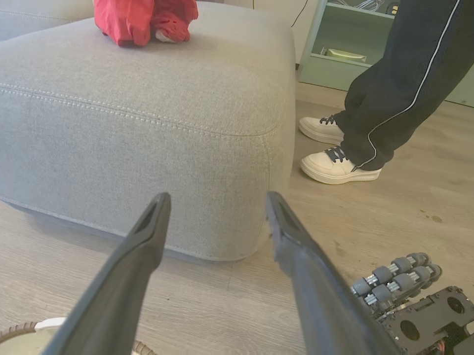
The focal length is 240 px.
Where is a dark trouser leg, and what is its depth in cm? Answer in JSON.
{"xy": [442, 27], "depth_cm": 45.6}
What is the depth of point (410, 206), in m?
0.75
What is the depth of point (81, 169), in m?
0.33
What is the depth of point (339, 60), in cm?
139.0
